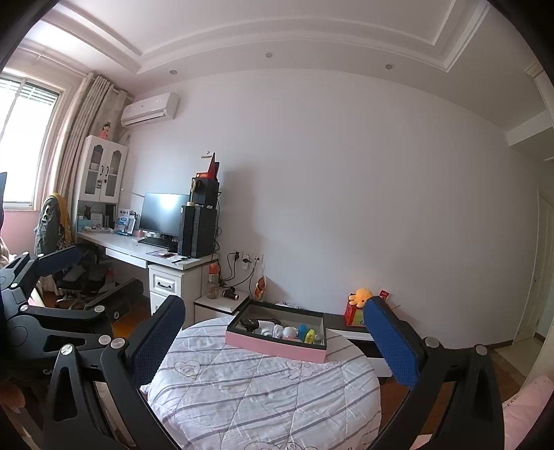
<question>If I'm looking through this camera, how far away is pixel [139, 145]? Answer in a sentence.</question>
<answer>I'd say 194 cm.</answer>
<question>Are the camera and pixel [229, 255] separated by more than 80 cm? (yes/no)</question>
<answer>yes</answer>
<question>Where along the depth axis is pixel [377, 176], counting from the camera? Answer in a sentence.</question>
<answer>I'd say 149 cm.</answer>
